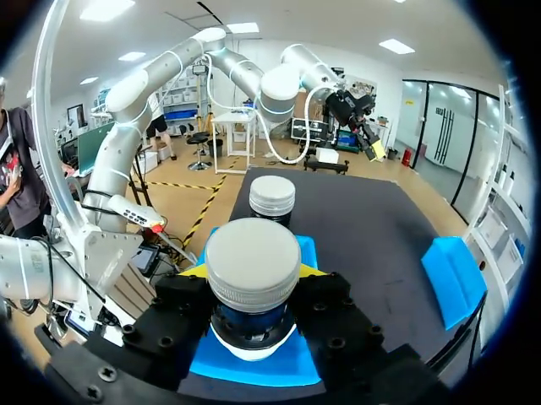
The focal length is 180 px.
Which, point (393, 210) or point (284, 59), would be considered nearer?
point (284, 59)

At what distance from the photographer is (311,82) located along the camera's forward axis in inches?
14.35

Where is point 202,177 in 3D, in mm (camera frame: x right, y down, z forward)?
(-747, -258, 2195)

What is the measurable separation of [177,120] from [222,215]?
327.5 centimetres

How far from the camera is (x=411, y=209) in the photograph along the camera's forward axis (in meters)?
0.480

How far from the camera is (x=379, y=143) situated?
0.311 meters

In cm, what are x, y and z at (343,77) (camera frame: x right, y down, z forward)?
(194.5, -285.0, 317.4)

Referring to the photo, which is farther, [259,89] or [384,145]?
[384,145]

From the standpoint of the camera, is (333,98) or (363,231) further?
(363,231)

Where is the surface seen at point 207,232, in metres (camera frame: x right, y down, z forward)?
(-0.443, 0.288, 1.420)

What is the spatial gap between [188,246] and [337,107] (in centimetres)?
131.4

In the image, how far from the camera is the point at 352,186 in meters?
0.591

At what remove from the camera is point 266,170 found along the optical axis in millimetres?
666

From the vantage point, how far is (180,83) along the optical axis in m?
3.196

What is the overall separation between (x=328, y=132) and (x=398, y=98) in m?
3.282

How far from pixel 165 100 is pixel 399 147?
6146 mm

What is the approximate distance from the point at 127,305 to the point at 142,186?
0.981 metres

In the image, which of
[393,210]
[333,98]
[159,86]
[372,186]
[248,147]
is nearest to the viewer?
[333,98]

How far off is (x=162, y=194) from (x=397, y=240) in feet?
6.954

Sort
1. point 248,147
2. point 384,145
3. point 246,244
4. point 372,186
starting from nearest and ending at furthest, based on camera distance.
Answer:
1. point 246,244
2. point 372,186
3. point 248,147
4. point 384,145

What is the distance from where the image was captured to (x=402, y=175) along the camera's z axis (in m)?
2.736

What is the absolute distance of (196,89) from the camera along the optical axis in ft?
10.777

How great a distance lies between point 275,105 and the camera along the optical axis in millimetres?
415
